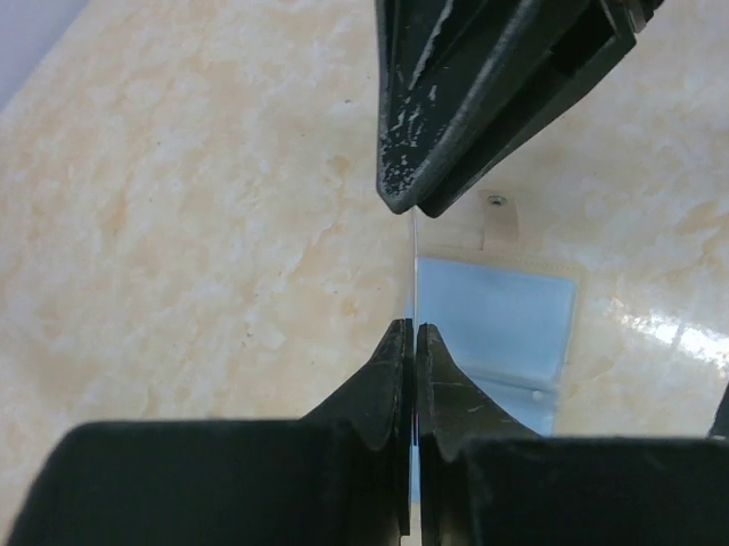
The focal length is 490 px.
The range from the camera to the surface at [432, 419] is 0.076 m.
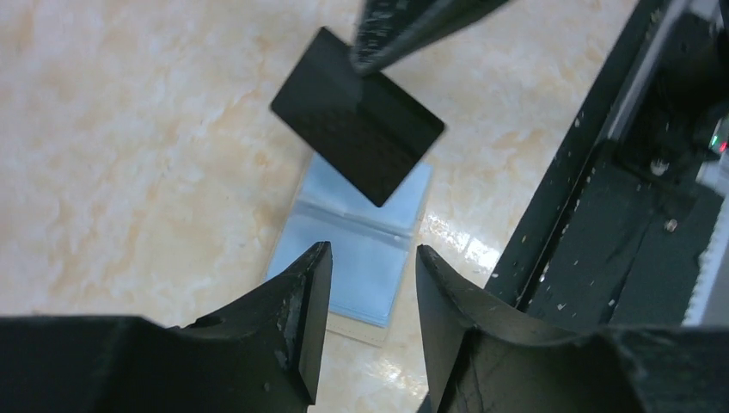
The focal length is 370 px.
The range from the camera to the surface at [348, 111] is 0.186 m.
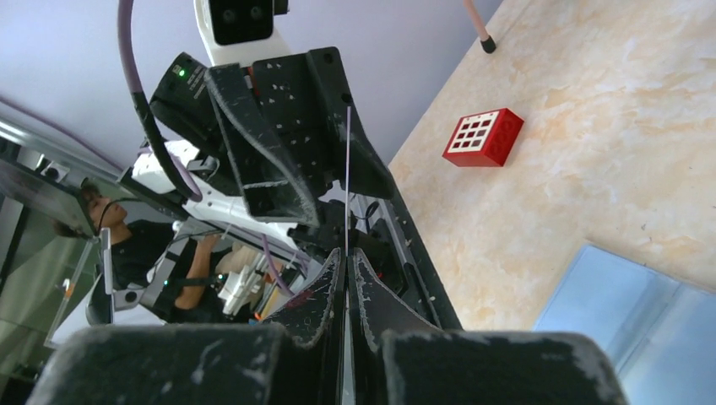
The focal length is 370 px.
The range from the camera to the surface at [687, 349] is 0.203 m.
